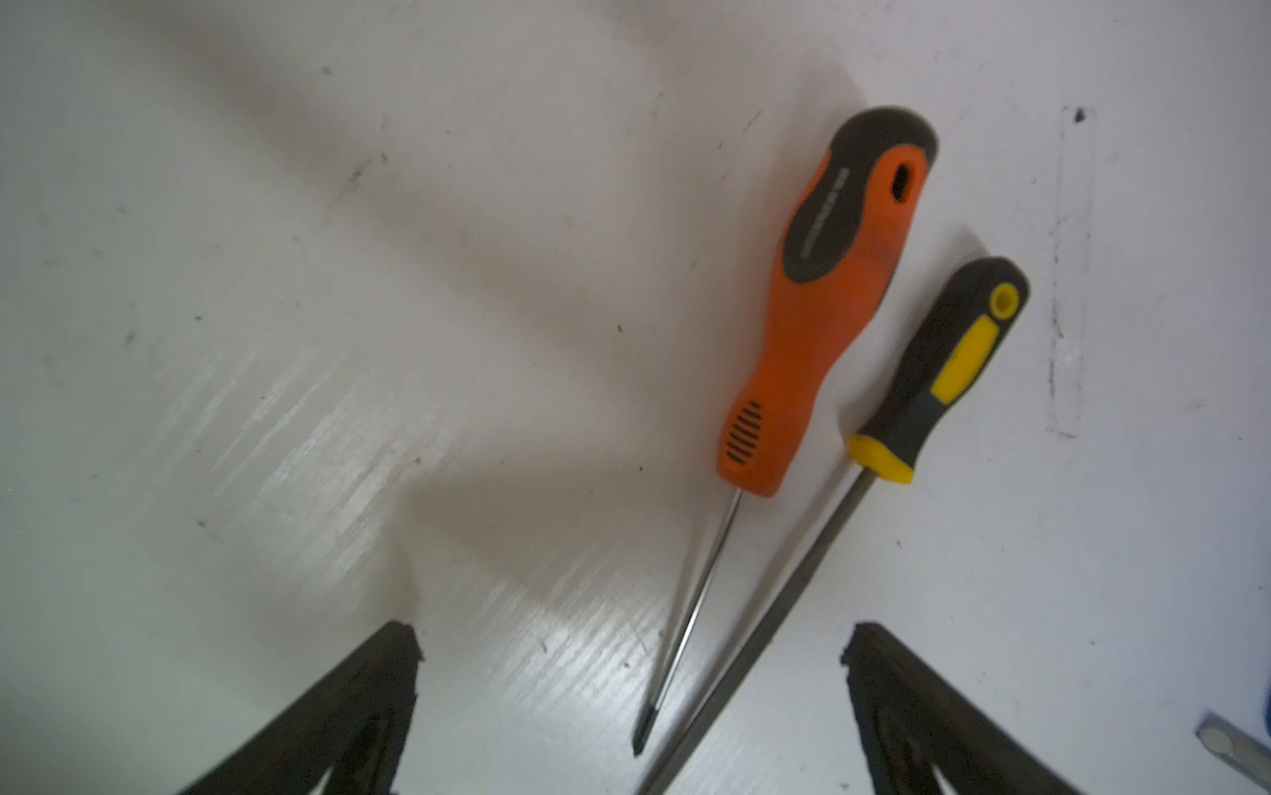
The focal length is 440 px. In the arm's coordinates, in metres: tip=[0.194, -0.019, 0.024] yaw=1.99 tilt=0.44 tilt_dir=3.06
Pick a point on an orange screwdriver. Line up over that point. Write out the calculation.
Orange screwdriver: pixel (825, 309)
Where the gripper would land: (613, 602)
Error right in the image ≈ 0.043 m
Error up in the image ≈ 0.069 m
Image right, in the arm's axes = (cos(yaw), sin(yaw)) = (cos(1.99), sin(1.99)) = (-0.407, 0.913)
Image up, in the arm's axes = (-sin(yaw), cos(yaw)) = (-0.913, -0.407)
Move = error right × image right + error up × image up = 0.043 × (-0.407, 0.913) + 0.069 × (-0.913, -0.407) = (-0.080, 0.011) m
Goal = tip + move = (0.194, -0.019) + (-0.080, 0.011) = (0.114, -0.008) m
Length of the move = √((-0.080)² + 0.011²) = 0.081 m
Lined up to begin with (within 0.02 m)? 0.081 ≥ 0.02, so no
